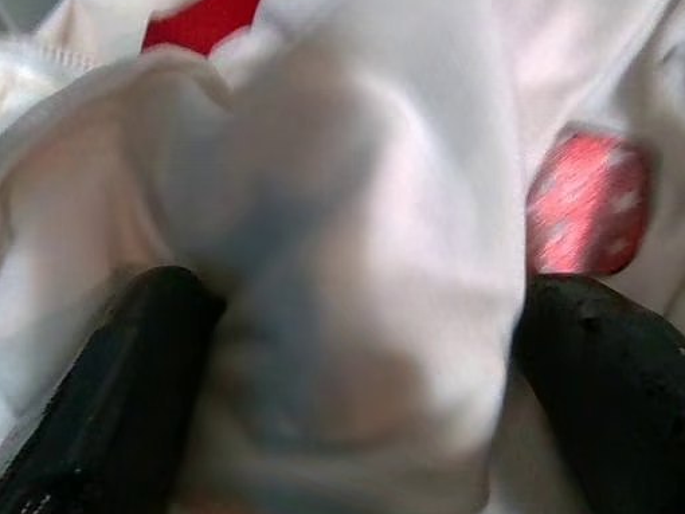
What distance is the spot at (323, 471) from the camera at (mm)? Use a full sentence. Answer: The photo places the spot at (323, 471) at a depth of 71 millimeters.
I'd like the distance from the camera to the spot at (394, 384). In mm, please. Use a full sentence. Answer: The depth of the spot at (394, 384) is 71 millimeters.
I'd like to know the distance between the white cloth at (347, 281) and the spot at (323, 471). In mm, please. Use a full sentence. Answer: The estimated distance from the spot at (323, 471) to the white cloth at (347, 281) is 26 millimeters.
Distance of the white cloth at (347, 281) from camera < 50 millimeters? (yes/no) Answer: No.
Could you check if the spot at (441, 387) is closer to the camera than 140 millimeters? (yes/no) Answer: Yes.
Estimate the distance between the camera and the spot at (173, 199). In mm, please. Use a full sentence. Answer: The spot at (173, 199) lies at roughly 92 millimeters from the camera.
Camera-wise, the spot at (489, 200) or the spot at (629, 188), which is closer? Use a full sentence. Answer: Looking at the spot at (489, 200) and the spot at (629, 188), the camera sits closer to the spot at (489, 200).
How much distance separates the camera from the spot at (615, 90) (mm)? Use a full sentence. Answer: The scene depth at the spot at (615, 90) is 102 millimeters.
